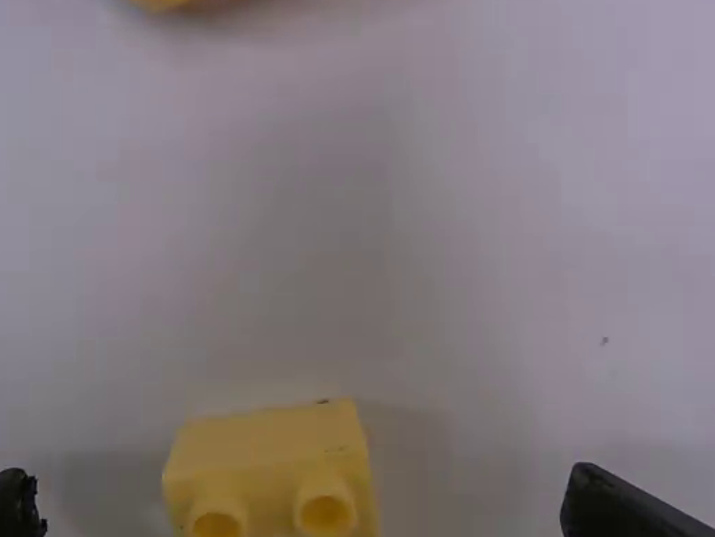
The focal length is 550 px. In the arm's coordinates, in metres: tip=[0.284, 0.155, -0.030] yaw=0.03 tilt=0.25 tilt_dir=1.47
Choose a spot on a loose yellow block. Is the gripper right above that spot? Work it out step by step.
Loose yellow block: at (266, 446)
Spot straight below the gripper: (300, 498)
Error right in the image: about -0.006 m
Error up in the image: about 0.014 m
Image right, in the arm's axes = (cos(yaw), sin(yaw)) = (cos(0.03), sin(0.03)) = (1.000, 0.030)
Image up, in the arm's axes = (-sin(yaw), cos(yaw)) = (-0.030, 1.000)
Move = error right * image right + error up * image up = -0.006 * (1.000, 0.030) + 0.014 * (-0.030, 1.000) = (-0.006, 0.014) m
Target = tip + move = (0.284, 0.155) + (-0.006, 0.014) = (0.278, 0.169) m
Length of the move = sqrt((-0.006)^2 + 0.014^2) = 0.015 m
Lined up (within 0.02 m)? 0.015 < 0.02, so yes
